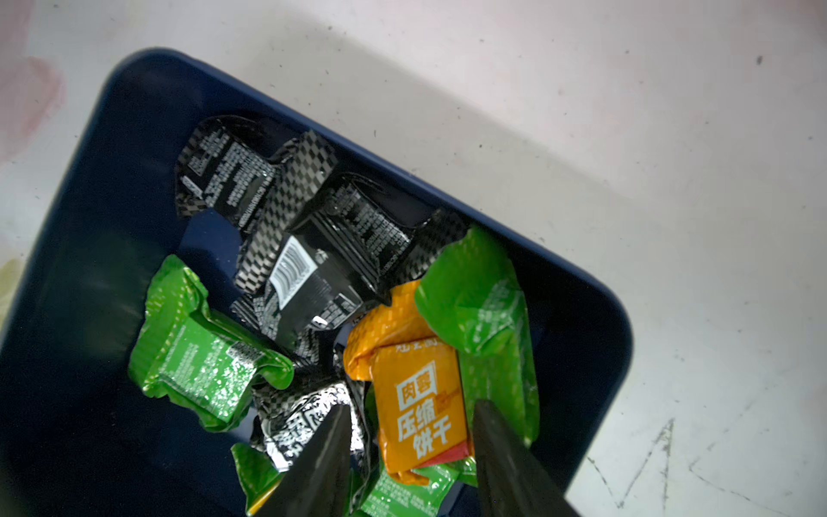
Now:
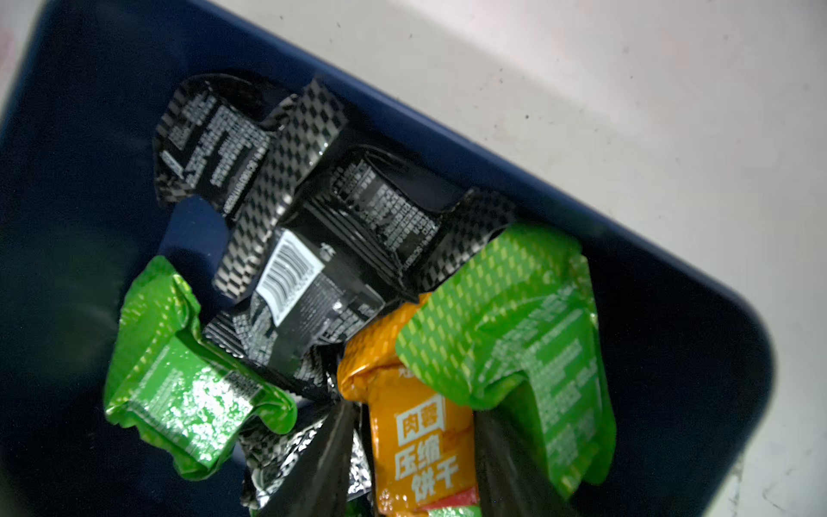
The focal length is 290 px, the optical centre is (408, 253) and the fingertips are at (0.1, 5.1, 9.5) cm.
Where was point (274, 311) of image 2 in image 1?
[280, 297]
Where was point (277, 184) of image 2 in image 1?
[286, 208]
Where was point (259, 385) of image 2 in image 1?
[262, 352]
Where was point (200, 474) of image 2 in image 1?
[219, 427]
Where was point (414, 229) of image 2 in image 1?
[391, 241]
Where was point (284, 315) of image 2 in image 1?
[286, 302]
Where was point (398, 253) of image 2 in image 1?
[379, 259]
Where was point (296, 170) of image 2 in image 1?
[301, 198]
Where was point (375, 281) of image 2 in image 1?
[356, 283]
